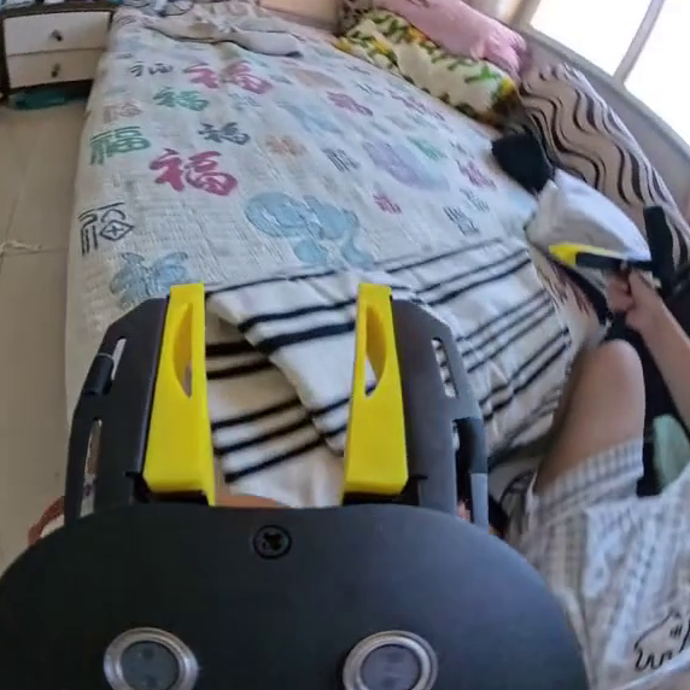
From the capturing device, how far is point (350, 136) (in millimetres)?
649

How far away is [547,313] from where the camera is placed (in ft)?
1.873

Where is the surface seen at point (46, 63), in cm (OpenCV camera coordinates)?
(-138.5, -128.4, 78.2)

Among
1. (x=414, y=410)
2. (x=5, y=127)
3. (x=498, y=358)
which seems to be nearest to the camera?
(x=414, y=410)

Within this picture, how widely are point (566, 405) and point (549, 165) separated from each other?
2.565ft

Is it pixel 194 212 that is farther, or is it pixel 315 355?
pixel 194 212

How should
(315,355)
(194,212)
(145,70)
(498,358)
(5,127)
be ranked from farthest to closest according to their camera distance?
(5,127), (145,70), (498,358), (194,212), (315,355)

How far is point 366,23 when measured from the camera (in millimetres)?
1371

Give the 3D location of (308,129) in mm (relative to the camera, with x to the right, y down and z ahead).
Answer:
(-62, -429, 586)

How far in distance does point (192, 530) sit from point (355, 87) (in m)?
1.228

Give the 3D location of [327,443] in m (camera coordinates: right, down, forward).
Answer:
(-0.012, 0.079, 0.271)

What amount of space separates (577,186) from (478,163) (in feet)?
1.056

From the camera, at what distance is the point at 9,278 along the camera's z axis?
622mm

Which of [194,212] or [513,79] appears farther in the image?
[513,79]

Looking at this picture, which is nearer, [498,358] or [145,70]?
[498,358]

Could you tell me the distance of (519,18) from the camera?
4.791 feet

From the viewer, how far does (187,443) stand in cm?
6.9

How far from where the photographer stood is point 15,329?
1.934 ft

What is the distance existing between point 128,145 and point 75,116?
1360 mm

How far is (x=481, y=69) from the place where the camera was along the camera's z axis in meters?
1.261

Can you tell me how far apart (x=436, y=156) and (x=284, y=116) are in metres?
0.418

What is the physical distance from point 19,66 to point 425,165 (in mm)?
1904

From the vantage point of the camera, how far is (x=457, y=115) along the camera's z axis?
4.126 feet
